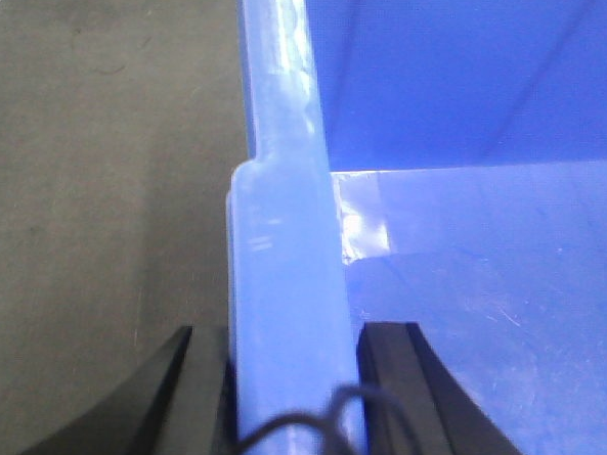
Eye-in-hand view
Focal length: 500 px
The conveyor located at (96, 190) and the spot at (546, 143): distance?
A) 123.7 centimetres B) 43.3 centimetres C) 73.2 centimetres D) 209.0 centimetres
B

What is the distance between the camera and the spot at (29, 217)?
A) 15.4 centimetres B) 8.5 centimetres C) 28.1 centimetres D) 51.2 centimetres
D

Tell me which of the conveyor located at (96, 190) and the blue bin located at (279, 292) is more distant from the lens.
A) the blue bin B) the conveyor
B

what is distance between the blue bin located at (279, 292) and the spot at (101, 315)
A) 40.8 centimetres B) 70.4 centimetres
A

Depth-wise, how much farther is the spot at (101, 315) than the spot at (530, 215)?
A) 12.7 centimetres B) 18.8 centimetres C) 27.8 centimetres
A

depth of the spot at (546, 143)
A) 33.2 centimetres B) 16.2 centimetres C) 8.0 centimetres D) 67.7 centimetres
A

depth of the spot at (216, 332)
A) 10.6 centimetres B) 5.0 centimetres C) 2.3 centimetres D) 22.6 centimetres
A

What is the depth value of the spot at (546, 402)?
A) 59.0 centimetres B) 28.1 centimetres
B

